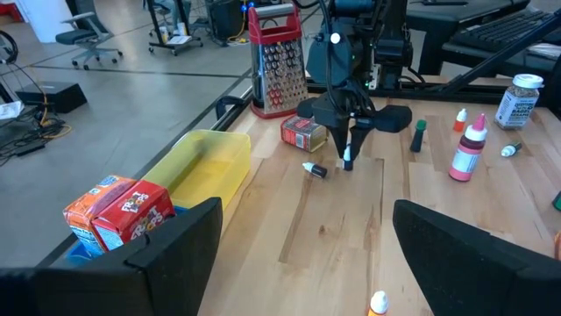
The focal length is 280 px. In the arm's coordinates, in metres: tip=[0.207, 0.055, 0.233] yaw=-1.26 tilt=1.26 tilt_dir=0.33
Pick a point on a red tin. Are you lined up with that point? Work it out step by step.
Red tin: pixel (303, 132)
Going straight down, the gripper lands: below the image
Offset right in the image ≈ 0.012 m
Offset up in the image ≈ 0.347 m
Image right, in the arm's axes = (cos(yaw), sin(yaw)) = (cos(-1.26), sin(-1.26)) = (0.306, -0.952)
Image up, in the arm's axes = (-sin(yaw), cos(yaw)) = (0.952, 0.306)
Move = offset right * image right + offset up * image up = 0.012 * (0.306, -0.952) + 0.347 * (0.952, 0.306) = (0.334, 0.095) m
Target = tip + move = (0.207, 0.055) + (0.334, 0.095) = (0.541, 0.150) m
Distance to move = sqrt(0.334^2 + 0.095^2) = 0.347 m
Lined up (within 0.02 m)? 0.347 >= 0.02, so no
